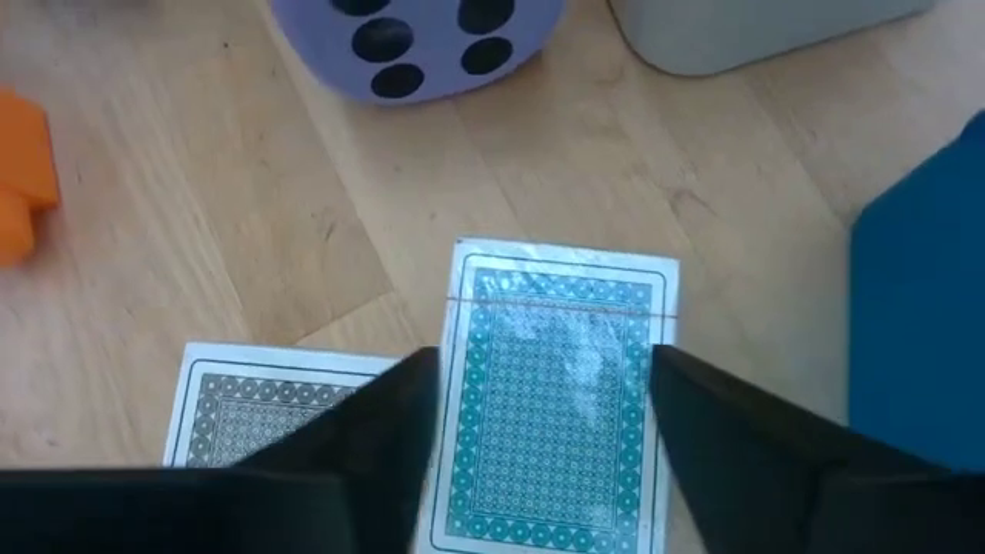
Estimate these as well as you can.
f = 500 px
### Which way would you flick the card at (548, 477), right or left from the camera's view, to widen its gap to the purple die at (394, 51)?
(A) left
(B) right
B

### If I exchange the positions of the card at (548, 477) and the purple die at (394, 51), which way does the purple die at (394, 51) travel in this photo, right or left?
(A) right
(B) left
A

